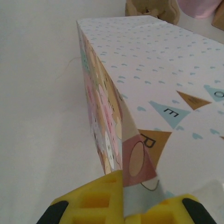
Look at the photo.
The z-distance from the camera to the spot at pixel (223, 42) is 445 millimeters.
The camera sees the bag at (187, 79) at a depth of 111 millimeters.
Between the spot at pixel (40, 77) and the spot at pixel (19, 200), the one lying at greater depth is the spot at pixel (40, 77).
